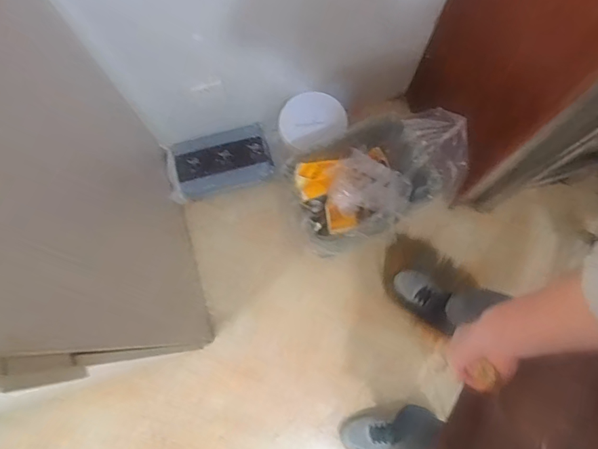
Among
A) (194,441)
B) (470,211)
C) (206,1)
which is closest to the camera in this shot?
(206,1)

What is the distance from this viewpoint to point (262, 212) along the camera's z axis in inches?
54.07

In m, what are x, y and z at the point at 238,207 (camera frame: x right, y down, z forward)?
(-0.195, -0.053, 1.363)

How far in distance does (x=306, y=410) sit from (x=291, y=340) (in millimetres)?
204

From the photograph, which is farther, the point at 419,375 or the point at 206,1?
the point at 419,375

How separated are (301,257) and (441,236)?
444mm

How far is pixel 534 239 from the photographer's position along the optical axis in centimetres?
134.8

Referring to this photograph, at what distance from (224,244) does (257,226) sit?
0.121m

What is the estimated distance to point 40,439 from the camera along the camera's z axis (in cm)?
117.1

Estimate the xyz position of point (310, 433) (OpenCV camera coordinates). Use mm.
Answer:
(34, 602, 1221)

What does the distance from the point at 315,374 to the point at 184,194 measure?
2.207 ft

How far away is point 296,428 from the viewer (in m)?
1.223

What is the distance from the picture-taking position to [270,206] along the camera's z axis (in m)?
1.371

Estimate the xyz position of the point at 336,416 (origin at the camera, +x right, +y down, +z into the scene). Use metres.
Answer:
(0.109, 0.554, 1.224)

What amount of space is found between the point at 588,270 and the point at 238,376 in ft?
3.472

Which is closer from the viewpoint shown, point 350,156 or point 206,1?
point 206,1

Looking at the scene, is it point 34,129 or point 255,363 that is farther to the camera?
point 255,363

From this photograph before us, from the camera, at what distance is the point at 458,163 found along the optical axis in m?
0.969

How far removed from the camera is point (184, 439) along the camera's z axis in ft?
3.958

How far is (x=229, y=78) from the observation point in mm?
1104

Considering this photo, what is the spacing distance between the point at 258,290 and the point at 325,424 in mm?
431

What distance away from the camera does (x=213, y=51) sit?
1.022m

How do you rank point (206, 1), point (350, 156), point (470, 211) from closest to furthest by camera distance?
point (206, 1) < point (350, 156) < point (470, 211)
